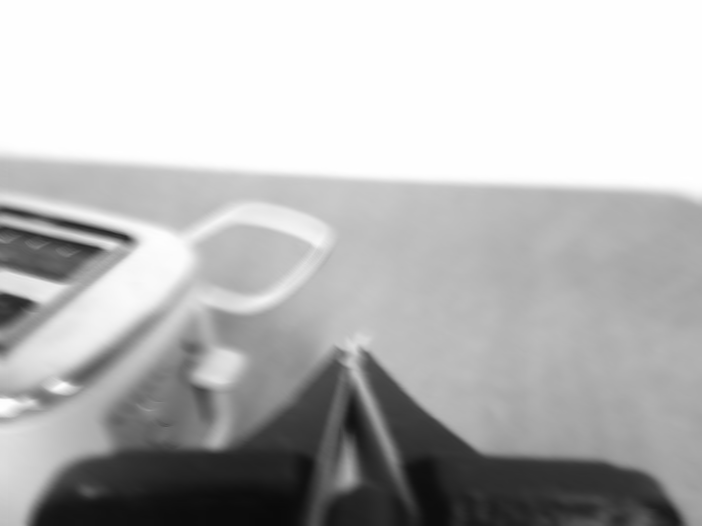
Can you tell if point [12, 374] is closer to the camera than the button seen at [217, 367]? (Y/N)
Y
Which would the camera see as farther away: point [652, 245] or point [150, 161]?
It's point [150, 161].
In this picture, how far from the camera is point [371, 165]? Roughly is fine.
Roughly 0.75 m.
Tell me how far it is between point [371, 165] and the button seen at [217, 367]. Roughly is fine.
It's about 0.51 m.
